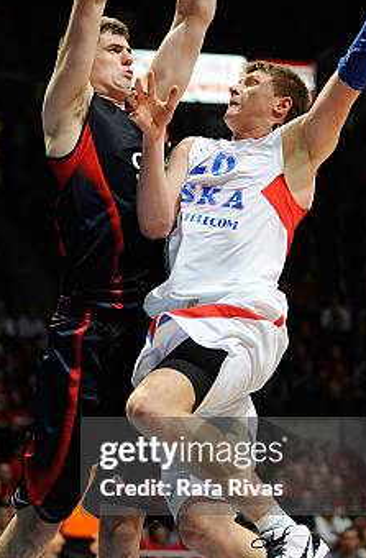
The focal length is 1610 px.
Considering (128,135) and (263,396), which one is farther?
(263,396)

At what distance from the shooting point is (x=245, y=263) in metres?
6.74

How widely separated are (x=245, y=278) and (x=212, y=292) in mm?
160

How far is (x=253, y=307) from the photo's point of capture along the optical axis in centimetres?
665

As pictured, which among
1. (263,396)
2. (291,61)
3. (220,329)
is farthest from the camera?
(291,61)

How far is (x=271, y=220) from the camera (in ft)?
22.4

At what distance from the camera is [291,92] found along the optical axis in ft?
23.5

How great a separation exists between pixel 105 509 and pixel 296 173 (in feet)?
5.45

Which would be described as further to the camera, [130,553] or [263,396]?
[263,396]

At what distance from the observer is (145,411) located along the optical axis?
6196 mm

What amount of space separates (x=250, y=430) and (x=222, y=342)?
53 centimetres

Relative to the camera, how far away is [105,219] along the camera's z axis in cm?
702

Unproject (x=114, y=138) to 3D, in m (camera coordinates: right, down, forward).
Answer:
(-0.31, -0.62, 7.13)

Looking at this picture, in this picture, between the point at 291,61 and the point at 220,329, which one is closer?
the point at 220,329

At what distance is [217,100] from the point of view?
23557mm

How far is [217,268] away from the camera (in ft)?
22.1

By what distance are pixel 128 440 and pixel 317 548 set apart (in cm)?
93

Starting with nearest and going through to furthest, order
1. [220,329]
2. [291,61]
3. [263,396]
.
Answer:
[220,329], [263,396], [291,61]

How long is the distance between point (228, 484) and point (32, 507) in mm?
918

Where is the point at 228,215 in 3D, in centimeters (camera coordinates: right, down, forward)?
(19, -27, 680)

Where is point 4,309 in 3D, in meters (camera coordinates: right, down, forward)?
(-2.48, 0.42, 22.26)

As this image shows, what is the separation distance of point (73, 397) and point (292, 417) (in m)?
14.0

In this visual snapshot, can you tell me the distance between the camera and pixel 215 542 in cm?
641
